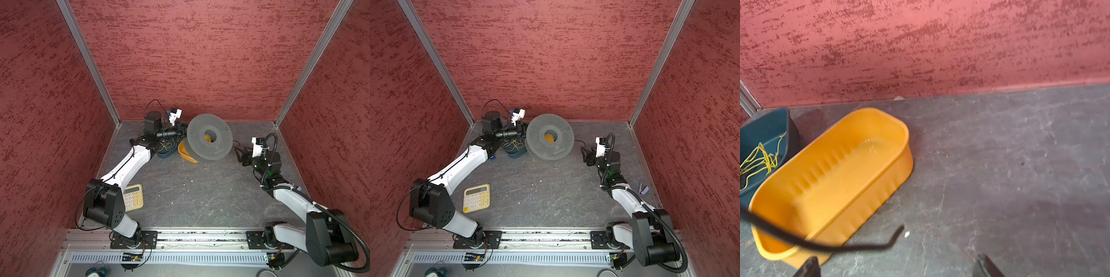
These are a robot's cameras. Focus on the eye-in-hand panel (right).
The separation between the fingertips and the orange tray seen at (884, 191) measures 25.1 cm.
